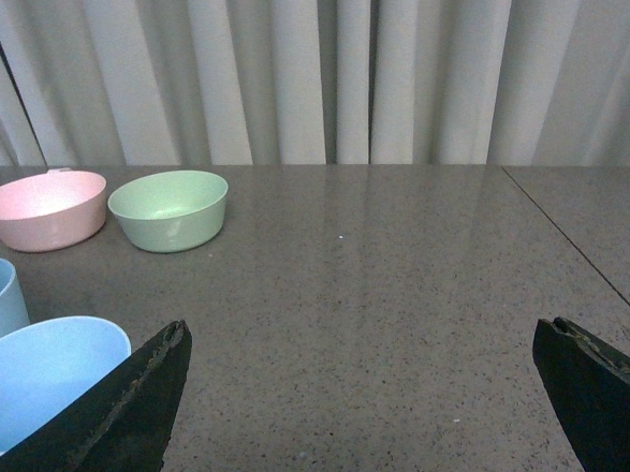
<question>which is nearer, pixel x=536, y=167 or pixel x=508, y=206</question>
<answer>Pixel x=508, y=206</answer>
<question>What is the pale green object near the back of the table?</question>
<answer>A bowl or cup</answer>
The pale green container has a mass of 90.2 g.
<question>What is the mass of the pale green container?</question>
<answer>90.2 g</answer>
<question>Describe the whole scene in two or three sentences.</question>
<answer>Several pastel-colored containers, in pink, green and blue, sit at the left side of a brown speckled tabletop. A pale, pleated curtain hangs behind the table. Dark gripper fingers reach in from the lower left and right edges, and most of the table is empty.</answer>
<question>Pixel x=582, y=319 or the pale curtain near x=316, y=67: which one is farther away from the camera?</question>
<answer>The pale curtain near x=316, y=67</answer>
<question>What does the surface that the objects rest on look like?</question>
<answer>It is a flat, brownish-grey tabletop with a speckled texture.</answer>
